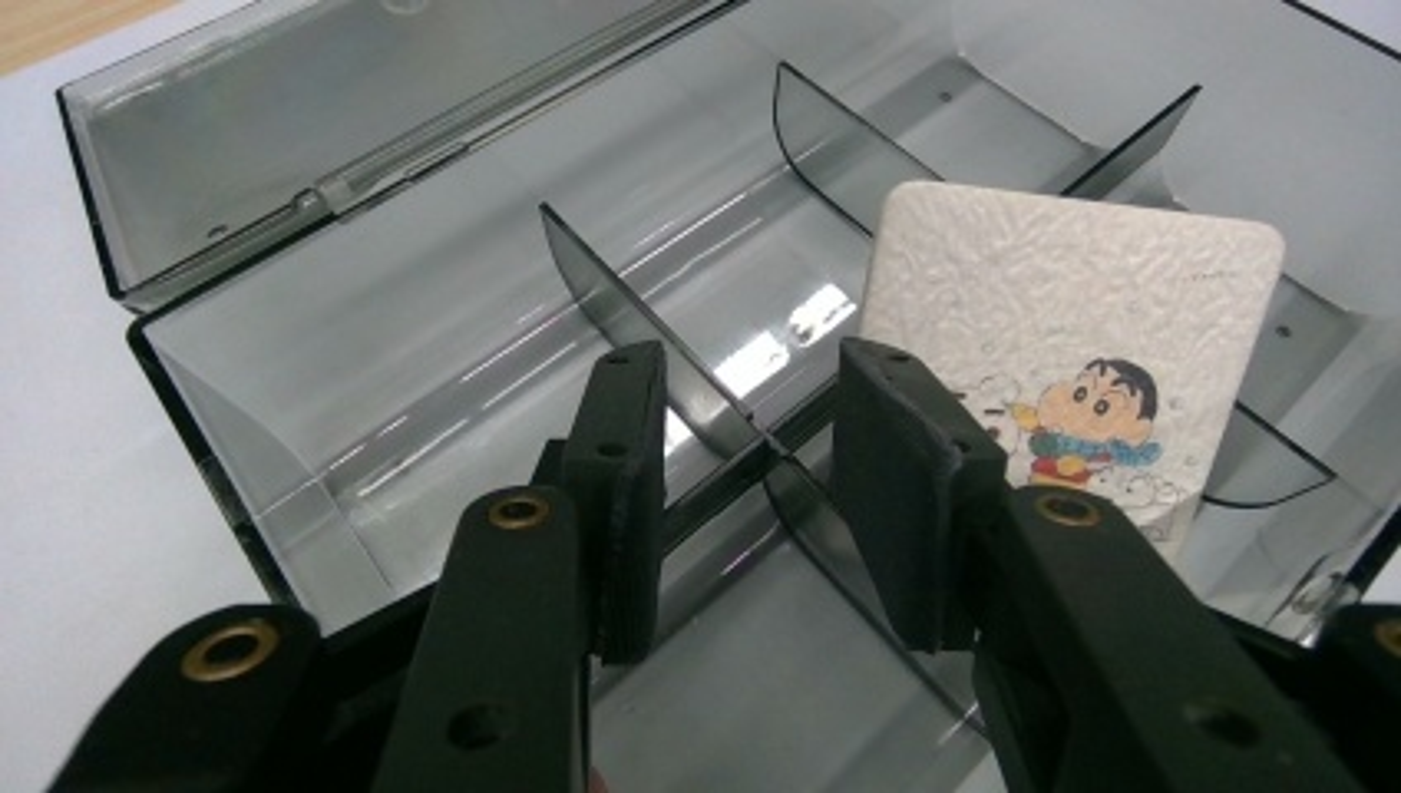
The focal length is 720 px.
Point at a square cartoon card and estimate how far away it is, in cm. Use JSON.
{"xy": [1078, 305], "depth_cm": 10.3}
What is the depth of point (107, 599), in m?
0.122
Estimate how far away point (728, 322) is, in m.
0.147
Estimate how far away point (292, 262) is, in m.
0.155
